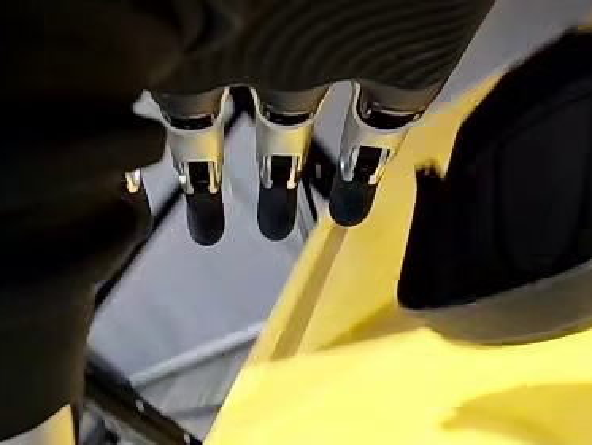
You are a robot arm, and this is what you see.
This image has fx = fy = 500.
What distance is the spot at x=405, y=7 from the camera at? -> 3.1 inches
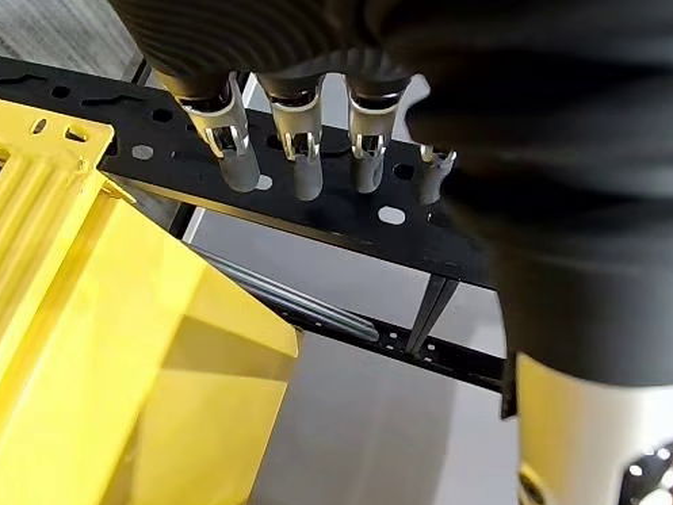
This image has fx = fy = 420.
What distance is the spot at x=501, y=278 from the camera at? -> 2.5 inches
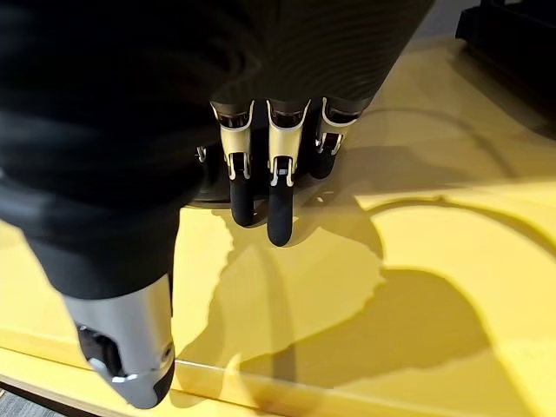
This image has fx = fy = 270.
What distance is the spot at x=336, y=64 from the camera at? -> 2.8 inches
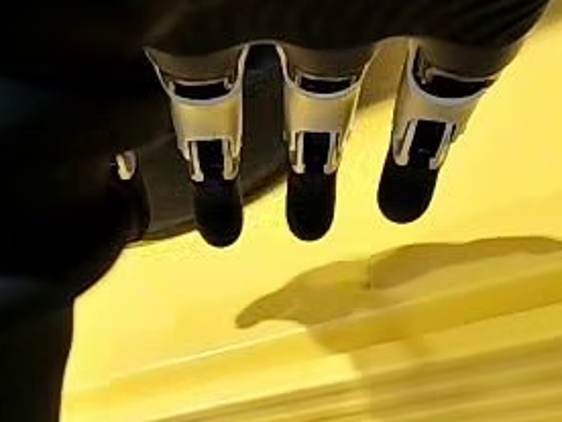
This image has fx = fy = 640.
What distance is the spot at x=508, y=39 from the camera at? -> 3.8 inches
